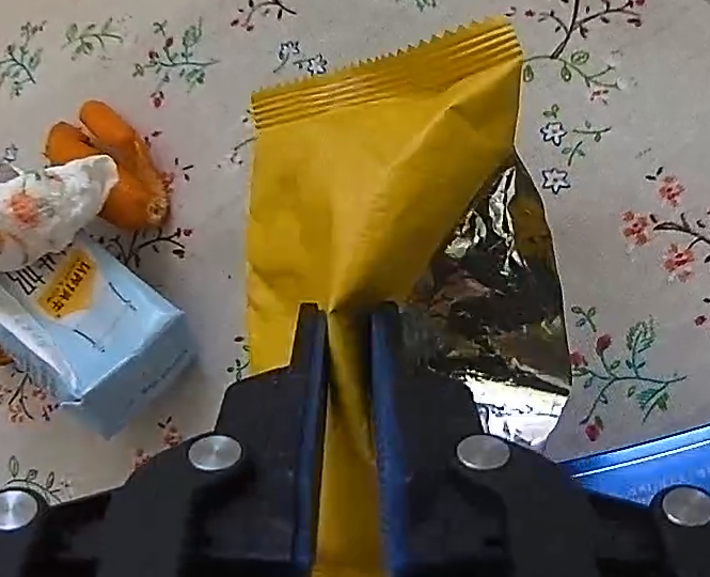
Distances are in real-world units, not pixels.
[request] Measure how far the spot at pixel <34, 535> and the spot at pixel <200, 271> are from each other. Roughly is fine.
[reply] approx. 190 mm
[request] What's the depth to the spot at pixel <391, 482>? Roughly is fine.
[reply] approx. 81 mm
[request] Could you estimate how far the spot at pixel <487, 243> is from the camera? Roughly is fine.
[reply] approx. 134 mm
